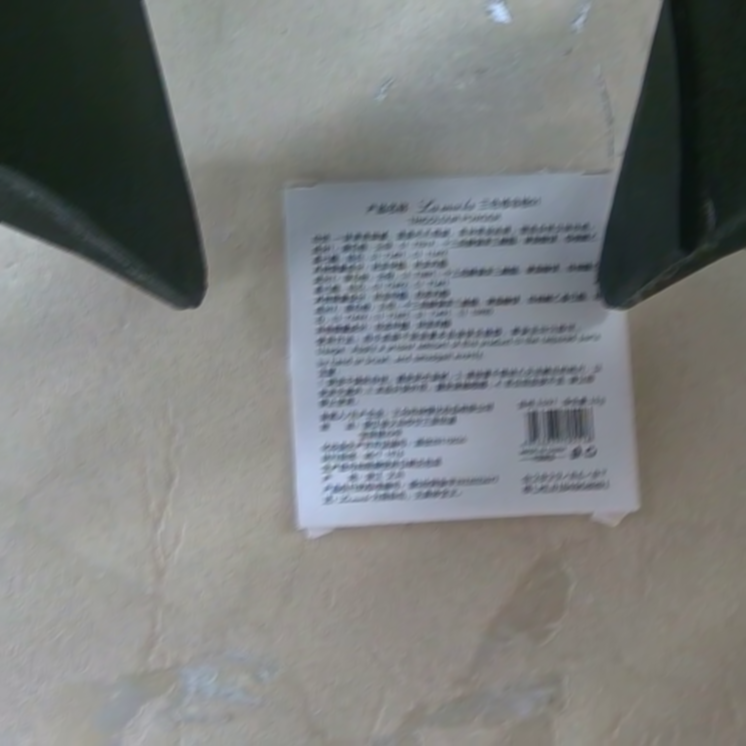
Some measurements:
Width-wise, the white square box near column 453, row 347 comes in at 8.5 cm.
